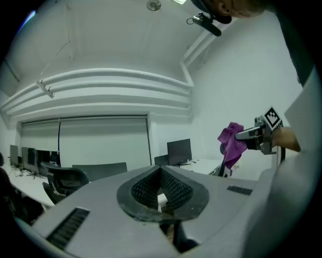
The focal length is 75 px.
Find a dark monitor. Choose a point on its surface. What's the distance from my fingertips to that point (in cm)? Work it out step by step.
Where the fingertips would meet: pixel (165, 163), depth ≈ 11.0 cm
Dark monitor: pixel (179, 152), depth ≈ 117.7 cm
Forward = object depth − fingertip depth = 117.7 − 11.0 = 106.7 cm
Right of the fingertips ≈ 30.9 cm
Down from the fingertips ≈ 33.0 cm
Total distance = √(forward² + right² + down²) = √(106.7² + 30.9² + 33.0²) = 115.9 cm
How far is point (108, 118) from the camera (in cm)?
116.9
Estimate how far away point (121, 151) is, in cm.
116.7
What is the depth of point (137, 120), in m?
1.39
